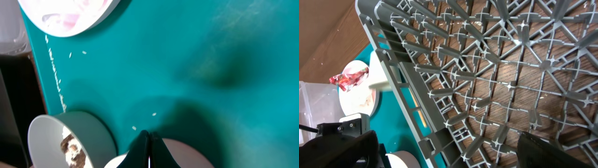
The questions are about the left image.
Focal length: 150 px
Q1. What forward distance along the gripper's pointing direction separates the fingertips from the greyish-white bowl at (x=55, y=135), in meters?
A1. 0.081

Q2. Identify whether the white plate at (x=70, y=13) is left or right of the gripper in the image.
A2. left

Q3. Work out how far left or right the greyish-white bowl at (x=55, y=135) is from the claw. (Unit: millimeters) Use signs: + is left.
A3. 127

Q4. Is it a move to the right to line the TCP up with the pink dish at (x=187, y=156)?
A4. Yes

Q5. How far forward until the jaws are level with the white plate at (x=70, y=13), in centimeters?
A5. 11.4

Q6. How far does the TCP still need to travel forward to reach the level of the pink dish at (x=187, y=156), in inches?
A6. 0.9

